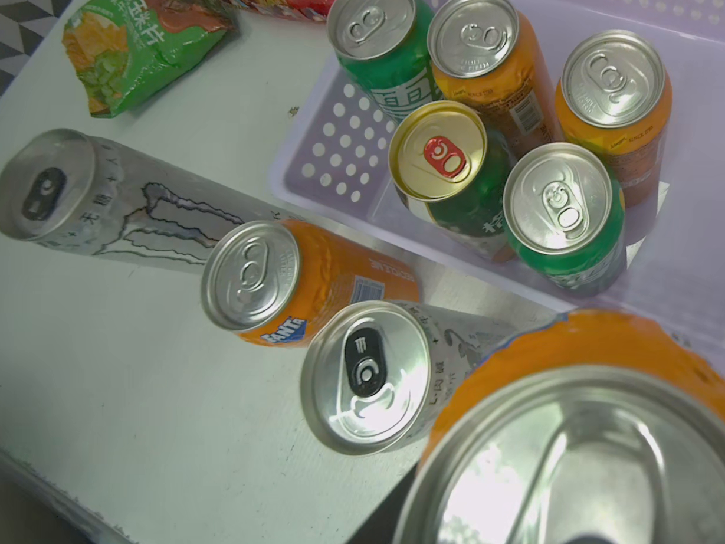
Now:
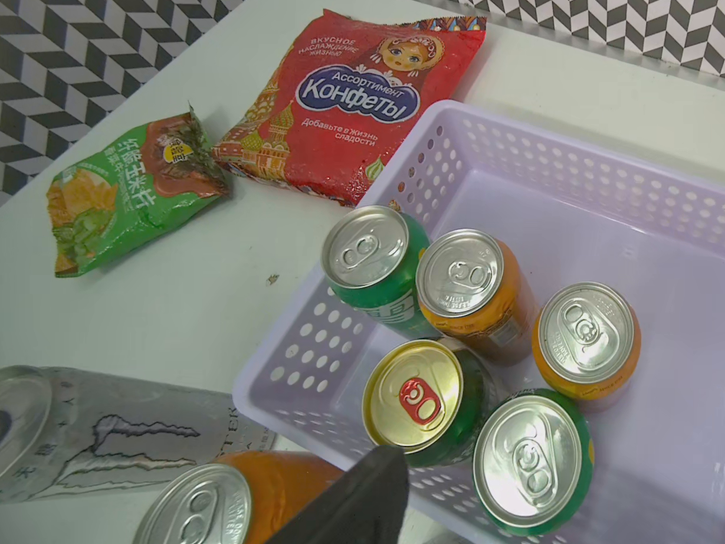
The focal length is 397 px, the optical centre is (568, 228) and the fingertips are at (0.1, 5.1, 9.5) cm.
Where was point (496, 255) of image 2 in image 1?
[510, 17]
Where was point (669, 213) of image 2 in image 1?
out of view
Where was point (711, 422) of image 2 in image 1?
out of view
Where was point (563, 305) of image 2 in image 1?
[587, 57]
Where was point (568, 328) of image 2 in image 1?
[593, 79]
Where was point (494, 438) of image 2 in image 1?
[522, 184]
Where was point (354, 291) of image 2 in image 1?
[365, 64]
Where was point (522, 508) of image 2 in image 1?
[554, 241]
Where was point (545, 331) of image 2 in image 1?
[568, 85]
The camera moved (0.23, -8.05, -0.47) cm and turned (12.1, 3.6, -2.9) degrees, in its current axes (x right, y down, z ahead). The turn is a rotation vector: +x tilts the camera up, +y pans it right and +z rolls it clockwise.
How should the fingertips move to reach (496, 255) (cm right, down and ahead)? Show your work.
Match in image 1: (510, 17)
Lens distortion: small, but non-square pixels can throw off triangulation
Depth ≈ 24.8 cm
Right of the camera = (x − centre x) × depth / focal length = (496 − 568) × 24.8 / 397 = -4.5 cm
Down from the camera = (y − centre y) × depth / focal length = (255 − 228) × 24.8 / 397 = 1.7 cm
Offset = (right, down, depth) − fingertips = (-4.5, 1.7, 24.8) − (0.1, 5.1, 9.5) = (-4.6, -3.4, 15.3) cm
Between the fingers? no
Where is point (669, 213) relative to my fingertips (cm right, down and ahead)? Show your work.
Match in image 1: out of view, so can't triangulate
Depth ≈ 34.0 cm
Right of the camera = (x − centre x) × depth / focal length = (669 − 568) × 34.0 / 397 = 8.6 cm
Down from the camera = (y − centre y) × depth / focal length = (213 − 228) × 34.0 / 397 = -1.3 cm
Offset = (right, down, depth) − fingertips = (8.6, -1.3, 34.0) − (0.1, 5.1, 9.5) = (8.5, -6.4, 24.5) cm
Between the fingers? no
